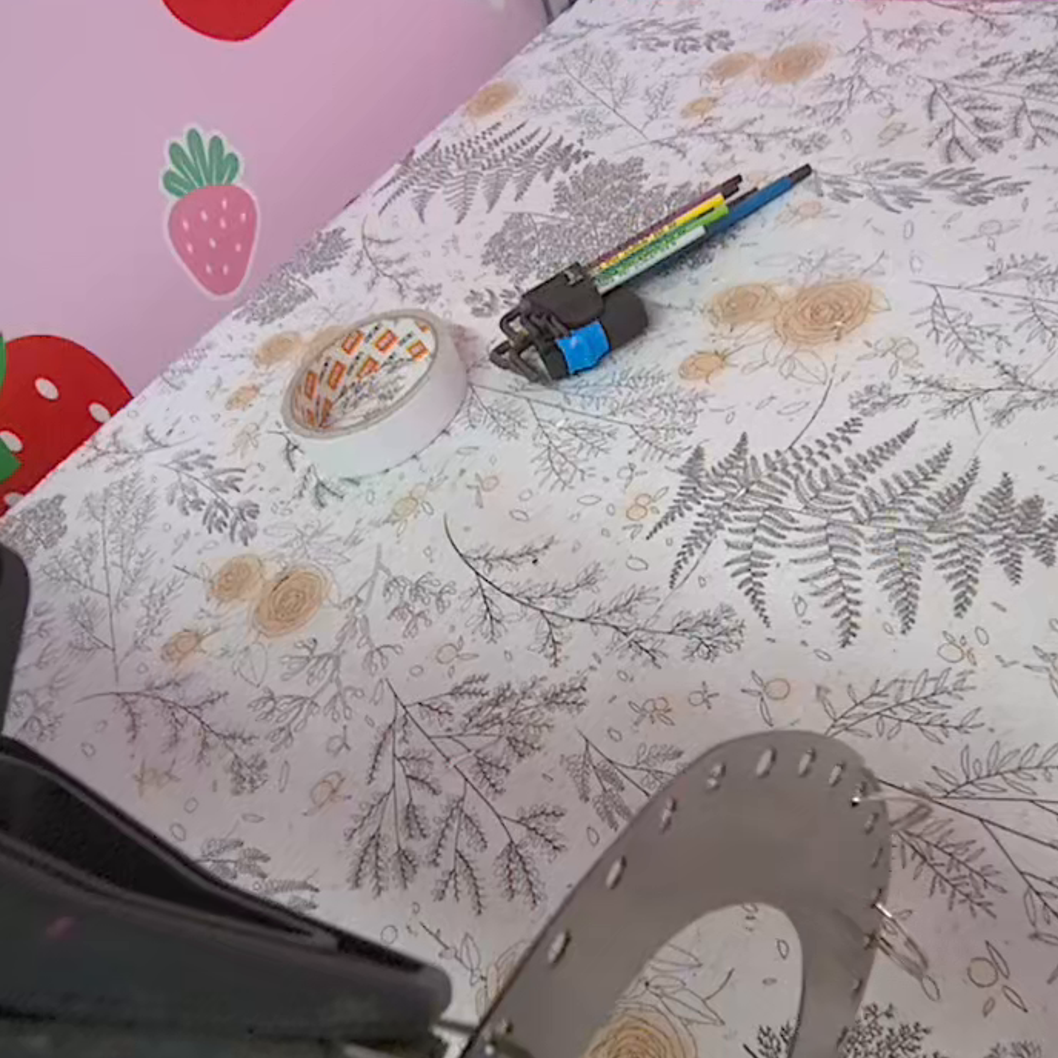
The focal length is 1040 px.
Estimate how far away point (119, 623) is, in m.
0.50
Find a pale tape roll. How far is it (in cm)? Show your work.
Location: (379, 377)
Endpoints: (283, 422), (462, 366)
Apparent size = √((462 − 283)² + (422 − 366)²) = 188 px
Physical size ≈ 9.6 cm
Depth = focal length × physical size ÷ apparent size = 1040 × 9.6 ÷ 188 = 53.1 cm
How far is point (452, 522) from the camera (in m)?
0.46
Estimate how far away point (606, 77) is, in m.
0.66
